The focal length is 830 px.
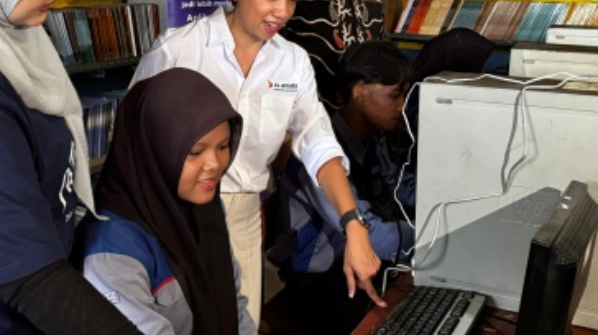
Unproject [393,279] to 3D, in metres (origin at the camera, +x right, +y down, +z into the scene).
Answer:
(0.19, 0.23, 1.70)

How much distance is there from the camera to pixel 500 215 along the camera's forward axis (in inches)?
56.2

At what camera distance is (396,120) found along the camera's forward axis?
2.30 m

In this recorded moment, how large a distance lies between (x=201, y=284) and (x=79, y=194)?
0.92 feet

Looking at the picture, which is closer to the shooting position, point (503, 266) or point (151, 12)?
point (503, 266)

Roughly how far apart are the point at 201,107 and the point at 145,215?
0.22 meters

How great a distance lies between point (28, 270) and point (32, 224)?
0.05 m

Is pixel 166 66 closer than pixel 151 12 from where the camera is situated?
Yes

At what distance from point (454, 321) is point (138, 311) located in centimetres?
51

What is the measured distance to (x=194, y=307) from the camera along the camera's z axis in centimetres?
143

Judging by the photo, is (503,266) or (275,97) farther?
(275,97)

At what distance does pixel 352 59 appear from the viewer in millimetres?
2307

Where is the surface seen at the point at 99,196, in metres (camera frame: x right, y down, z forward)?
(-0.34, 0.05, 1.41)

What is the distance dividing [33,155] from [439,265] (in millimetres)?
754

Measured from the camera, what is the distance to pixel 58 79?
49.0 inches

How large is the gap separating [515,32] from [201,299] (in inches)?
134

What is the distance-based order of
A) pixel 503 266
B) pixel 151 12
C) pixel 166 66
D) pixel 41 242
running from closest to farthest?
pixel 41 242 → pixel 503 266 → pixel 166 66 → pixel 151 12

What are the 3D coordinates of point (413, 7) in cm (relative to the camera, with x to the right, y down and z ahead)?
(64, -91, 467)

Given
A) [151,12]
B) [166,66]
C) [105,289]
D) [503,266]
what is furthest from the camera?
[151,12]

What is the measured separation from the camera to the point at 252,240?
7.23 feet

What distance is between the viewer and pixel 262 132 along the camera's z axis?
209 centimetres

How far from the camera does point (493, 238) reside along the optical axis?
1447 millimetres

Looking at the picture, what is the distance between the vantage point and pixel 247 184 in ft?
6.92
